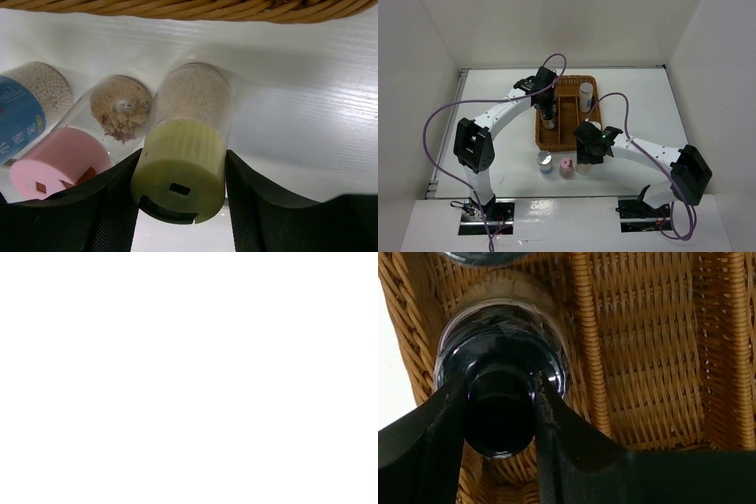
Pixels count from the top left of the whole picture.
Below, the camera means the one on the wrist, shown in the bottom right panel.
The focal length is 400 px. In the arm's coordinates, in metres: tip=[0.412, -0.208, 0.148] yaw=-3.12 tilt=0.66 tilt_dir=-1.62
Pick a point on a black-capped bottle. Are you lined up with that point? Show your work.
Black-capped bottle: pixel (500, 351)
Going straight down, the gripper lands at: (499, 376)
Offset right in the picture ≈ 0.000 m
Offset up in the picture ≈ 0.008 m
Picture right, in the arm's axes = (cos(yaw), sin(yaw)) = (cos(-3.12), sin(-3.12)) = (-1.000, -0.022)
Picture up, in the arm's axes = (-sin(yaw), cos(yaw)) = (0.022, -1.000)
Move = offset right · picture right + offset up · picture up = 0.000 · (-1.000, -0.022) + 0.008 · (0.022, -1.000) = (0.000, -0.008) m
New position = tip + move = (0.412, -0.208) + (0.000, -0.008) = (0.412, -0.216) m
Length of the move = √(0.000² + (-0.008)²) = 0.008 m
Lined up (within 0.02 m)? 0.008 < 0.02, so yes
